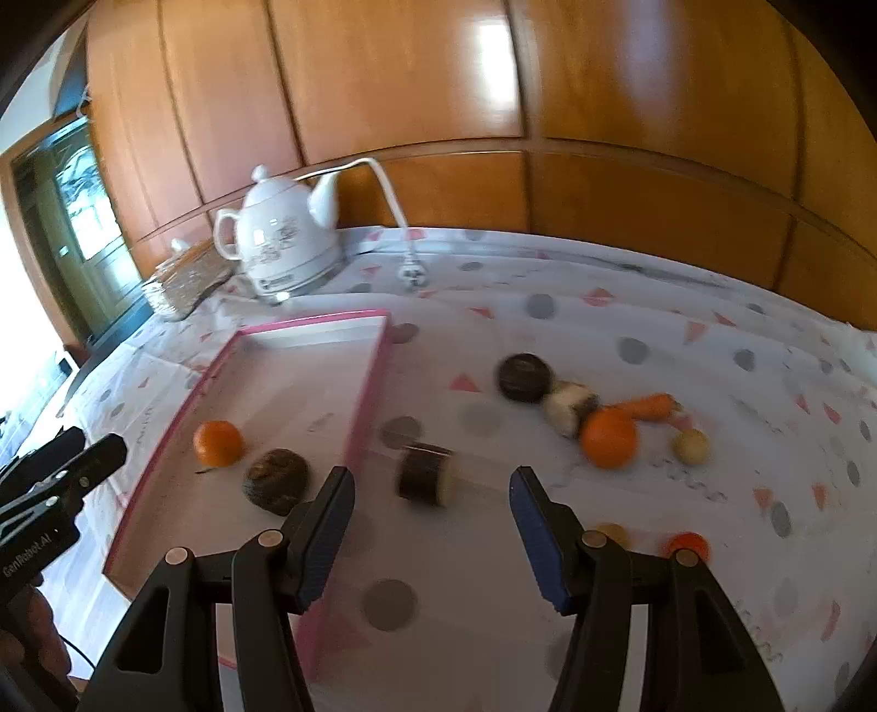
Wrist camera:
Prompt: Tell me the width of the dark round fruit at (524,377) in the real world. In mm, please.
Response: 45 mm

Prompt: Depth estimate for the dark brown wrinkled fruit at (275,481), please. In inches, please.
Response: 7.3 in

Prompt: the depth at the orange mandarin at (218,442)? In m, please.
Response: 0.216 m

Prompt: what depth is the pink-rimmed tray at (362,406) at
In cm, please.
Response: 22.5 cm

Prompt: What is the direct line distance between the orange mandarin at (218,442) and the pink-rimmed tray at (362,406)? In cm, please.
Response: 11.8 cm

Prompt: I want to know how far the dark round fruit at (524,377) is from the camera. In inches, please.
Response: 9.3 in

